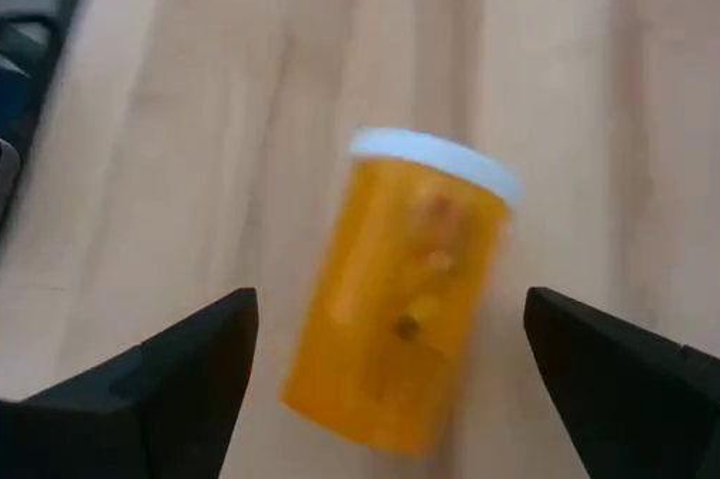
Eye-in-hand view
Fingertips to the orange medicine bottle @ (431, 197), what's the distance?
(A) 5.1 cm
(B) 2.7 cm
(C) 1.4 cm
B
